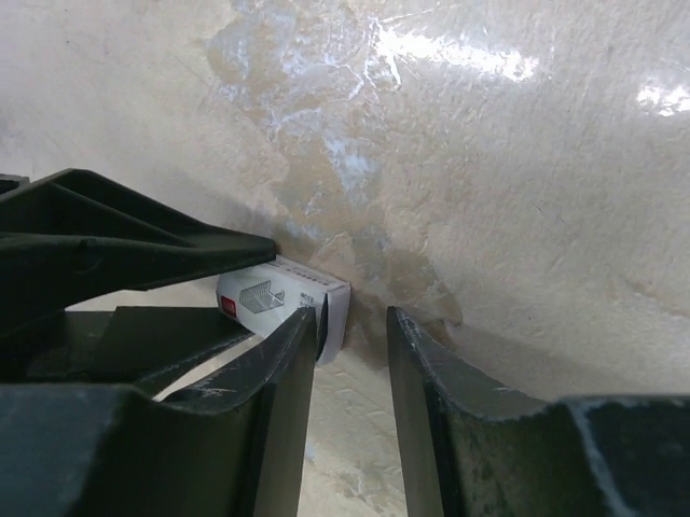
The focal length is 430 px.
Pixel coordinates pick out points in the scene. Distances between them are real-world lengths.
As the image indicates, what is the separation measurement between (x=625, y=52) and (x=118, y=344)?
6.99 inches

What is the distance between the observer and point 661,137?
0.10 m

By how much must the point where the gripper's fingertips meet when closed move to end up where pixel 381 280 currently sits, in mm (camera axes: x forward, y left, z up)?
(4, -11, 12)

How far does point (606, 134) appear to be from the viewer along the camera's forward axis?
0.10 metres

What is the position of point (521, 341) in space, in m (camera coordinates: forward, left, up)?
(0.128, -0.051, -0.023)

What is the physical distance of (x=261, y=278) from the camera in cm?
16.4

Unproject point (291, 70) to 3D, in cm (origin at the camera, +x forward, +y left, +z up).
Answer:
(15.9, 2.3, 7.3)

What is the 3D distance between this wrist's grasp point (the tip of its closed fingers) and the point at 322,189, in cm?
4.9

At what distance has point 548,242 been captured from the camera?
0.387 feet

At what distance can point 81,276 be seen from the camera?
4.41 inches

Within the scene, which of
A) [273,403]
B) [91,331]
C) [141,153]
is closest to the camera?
[273,403]

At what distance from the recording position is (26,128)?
0.31m

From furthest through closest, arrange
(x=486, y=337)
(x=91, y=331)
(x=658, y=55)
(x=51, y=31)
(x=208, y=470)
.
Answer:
1. (x=51, y=31)
2. (x=91, y=331)
3. (x=486, y=337)
4. (x=658, y=55)
5. (x=208, y=470)

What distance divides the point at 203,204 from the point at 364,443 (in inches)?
5.22

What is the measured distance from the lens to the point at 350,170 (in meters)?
0.15

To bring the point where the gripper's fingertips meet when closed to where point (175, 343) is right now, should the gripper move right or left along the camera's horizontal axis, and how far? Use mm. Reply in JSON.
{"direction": "left", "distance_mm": 66}

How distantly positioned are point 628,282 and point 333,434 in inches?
5.09

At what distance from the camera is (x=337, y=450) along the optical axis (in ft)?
0.60

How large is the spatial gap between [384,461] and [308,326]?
0.08 m

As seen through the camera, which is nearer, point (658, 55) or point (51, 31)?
point (658, 55)

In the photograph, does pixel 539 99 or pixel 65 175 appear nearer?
pixel 539 99

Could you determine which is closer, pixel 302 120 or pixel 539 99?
pixel 539 99

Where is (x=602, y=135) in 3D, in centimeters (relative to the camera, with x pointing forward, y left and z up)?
(10.6, -6.3, 3.3)

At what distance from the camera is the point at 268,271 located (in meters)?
0.16

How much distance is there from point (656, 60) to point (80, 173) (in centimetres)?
17.9

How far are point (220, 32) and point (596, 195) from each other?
15.9 cm

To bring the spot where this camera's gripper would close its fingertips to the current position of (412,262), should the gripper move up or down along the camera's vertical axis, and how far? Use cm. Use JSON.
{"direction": "up", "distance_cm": 1.9}
